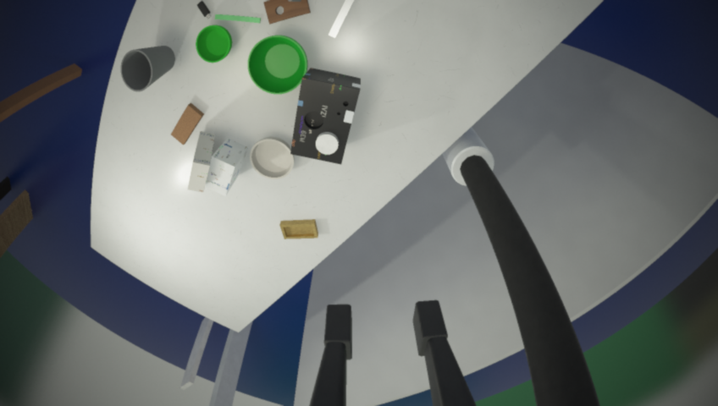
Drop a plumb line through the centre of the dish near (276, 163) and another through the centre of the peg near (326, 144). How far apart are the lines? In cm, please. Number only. 13.1
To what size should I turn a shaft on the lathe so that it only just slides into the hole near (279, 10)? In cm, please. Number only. 1.4
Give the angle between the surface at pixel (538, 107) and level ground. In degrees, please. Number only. 90
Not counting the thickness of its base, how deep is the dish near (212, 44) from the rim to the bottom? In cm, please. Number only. 2.1
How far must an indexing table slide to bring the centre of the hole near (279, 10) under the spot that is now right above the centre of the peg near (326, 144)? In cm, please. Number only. 22.2
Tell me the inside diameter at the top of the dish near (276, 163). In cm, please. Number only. 8.0
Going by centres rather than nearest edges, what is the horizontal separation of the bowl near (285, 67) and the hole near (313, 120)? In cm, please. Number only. 10.3
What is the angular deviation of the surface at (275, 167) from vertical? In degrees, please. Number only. 87
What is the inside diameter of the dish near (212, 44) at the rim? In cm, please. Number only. 6.1
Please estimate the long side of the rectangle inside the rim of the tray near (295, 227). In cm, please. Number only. 6.7
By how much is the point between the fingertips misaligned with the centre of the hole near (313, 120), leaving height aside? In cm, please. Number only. 9.9
